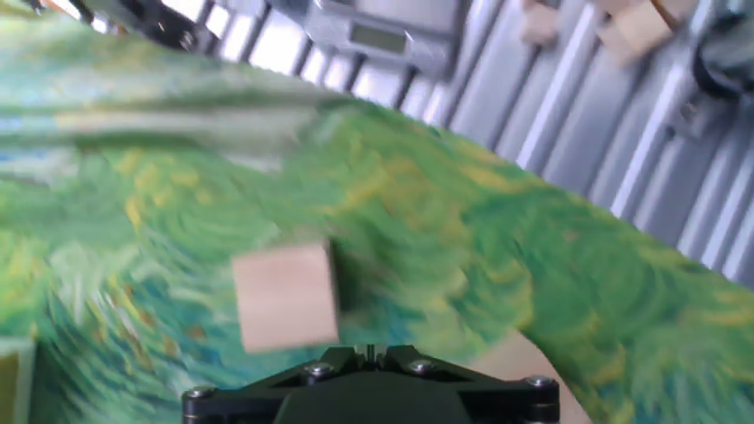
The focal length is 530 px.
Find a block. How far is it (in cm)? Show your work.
Location: (286, 296)
Opposite edges: (279, 249), (293, 347)
Apparent span = √((293 − 279)² + (347 − 249)²) = 99 px
True span ≈ 6.3 cm
Distance from the camera = focal length × true span / apparent span = 530 × 6.3 / 99 = 33.7 cm
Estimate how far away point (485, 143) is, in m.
0.405
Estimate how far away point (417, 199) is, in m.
0.401
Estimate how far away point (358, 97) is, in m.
0.395
